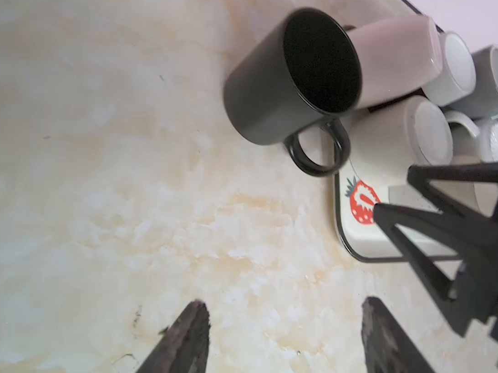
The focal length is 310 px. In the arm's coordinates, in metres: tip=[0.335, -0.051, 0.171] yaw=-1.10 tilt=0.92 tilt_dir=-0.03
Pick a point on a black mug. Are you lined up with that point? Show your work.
Black mug: pixel (293, 85)
Spot straight below the gripper: (160, 281)
Error right in the image ≈ 0.050 m
Error up in the image ≈ 0.119 m
Image right, in the arm's axes = (cos(yaw), sin(yaw)) = (cos(-1.10), sin(-1.10)) = (0.454, -0.891)
Image up, in the arm's axes = (-sin(yaw), cos(yaw)) = (0.891, 0.454)
Move = error right × image right + error up × image up = 0.050 × (0.454, -0.891) + 0.119 × (0.891, 0.454) = (0.129, 0.009) m
Goal = tip + move = (0.335, -0.051) + (0.129, 0.009) = (0.464, -0.042) m
Length of the move = √(0.129² + 0.009²) = 0.129 m
Lined up (within 0.02 m)? 0.129 ≥ 0.02, so no
